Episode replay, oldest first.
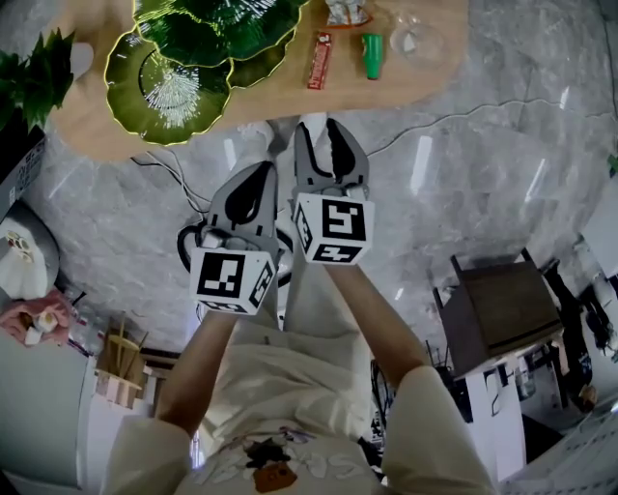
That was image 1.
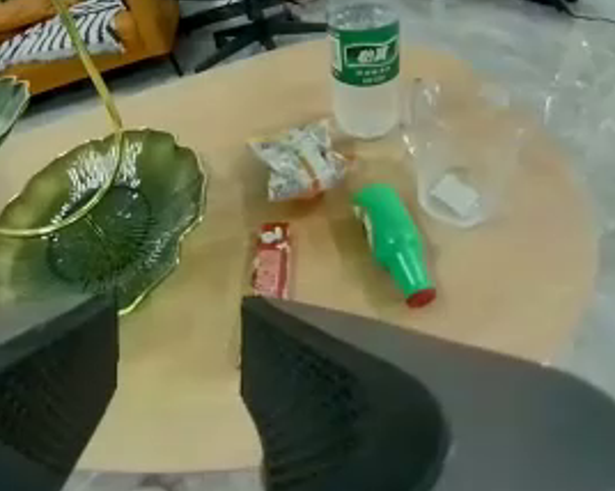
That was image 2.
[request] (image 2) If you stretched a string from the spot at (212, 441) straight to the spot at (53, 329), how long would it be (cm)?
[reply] Roughly 18.3 centimetres.
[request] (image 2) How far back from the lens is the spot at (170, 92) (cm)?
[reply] Roughly 46.3 centimetres.
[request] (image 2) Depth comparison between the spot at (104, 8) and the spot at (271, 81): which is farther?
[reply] The spot at (104, 8).
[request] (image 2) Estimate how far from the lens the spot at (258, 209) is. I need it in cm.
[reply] Roughly 32.1 centimetres.
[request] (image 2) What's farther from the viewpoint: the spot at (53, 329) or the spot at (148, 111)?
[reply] The spot at (148, 111).
